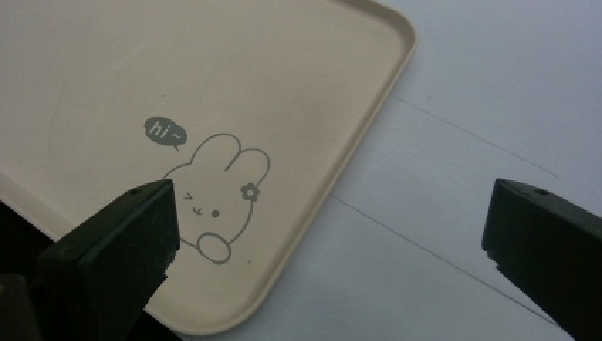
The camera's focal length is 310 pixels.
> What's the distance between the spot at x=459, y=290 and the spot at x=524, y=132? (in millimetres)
124 mm.
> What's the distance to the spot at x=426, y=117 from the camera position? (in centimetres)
21.4 cm.
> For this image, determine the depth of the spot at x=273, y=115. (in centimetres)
20.9 cm.
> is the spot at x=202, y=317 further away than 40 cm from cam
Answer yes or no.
No.
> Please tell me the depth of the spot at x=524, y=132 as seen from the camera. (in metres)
0.213 m.
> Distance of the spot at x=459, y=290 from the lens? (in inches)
6.6 in.
